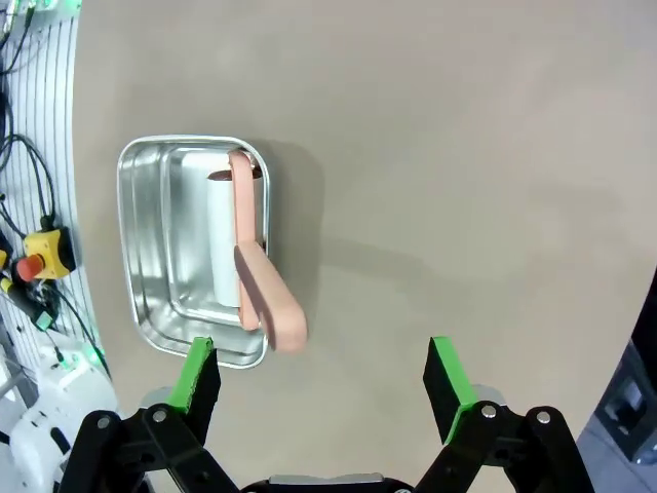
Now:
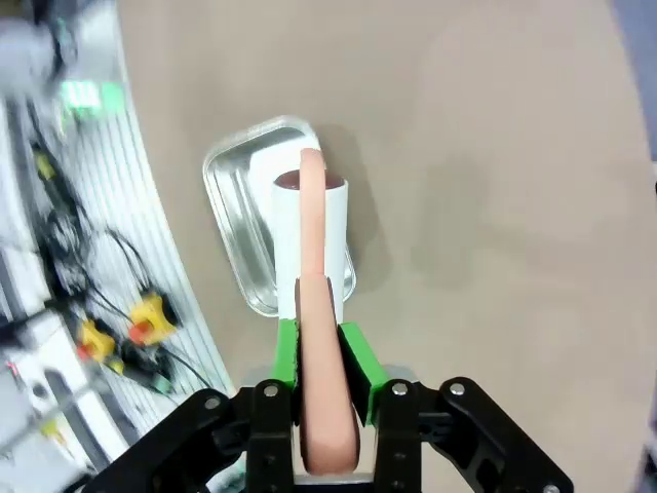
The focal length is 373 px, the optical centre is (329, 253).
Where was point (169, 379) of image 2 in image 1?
[52, 315]
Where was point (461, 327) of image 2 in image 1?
[361, 410]
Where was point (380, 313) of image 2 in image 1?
[279, 369]
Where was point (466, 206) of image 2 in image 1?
[419, 304]
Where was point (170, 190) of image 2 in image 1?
[84, 142]
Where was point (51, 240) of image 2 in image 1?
out of view
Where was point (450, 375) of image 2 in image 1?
[333, 444]
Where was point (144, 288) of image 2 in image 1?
[45, 214]
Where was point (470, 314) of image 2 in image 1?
[375, 403]
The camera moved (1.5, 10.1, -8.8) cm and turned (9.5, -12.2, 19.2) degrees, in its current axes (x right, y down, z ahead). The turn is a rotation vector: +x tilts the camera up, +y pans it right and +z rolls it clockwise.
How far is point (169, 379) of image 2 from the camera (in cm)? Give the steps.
Same point in image 1: (52, 315)
Lens distortion: too large to triangulate
Depth ≈ 72.5 cm
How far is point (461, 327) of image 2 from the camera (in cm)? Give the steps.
Same point in image 1: (361, 410)
Lens distortion: too large to triangulate
Depth ≈ 39.7 cm
